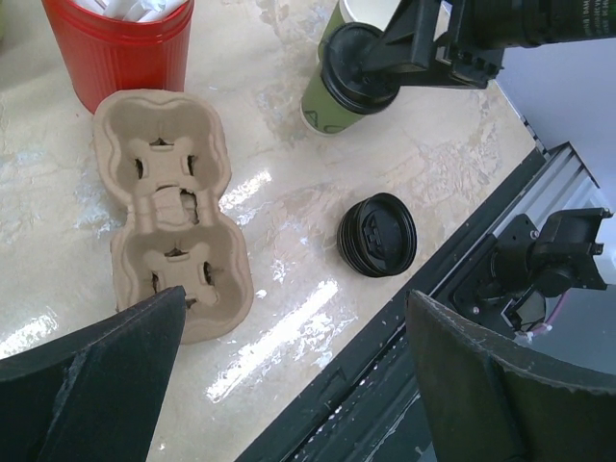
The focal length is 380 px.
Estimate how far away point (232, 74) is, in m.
0.438
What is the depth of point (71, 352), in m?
0.082
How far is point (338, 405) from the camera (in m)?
0.408
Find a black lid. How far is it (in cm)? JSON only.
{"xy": [364, 93], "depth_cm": 35.8}
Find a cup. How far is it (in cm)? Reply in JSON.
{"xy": [112, 55], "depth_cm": 27.7}
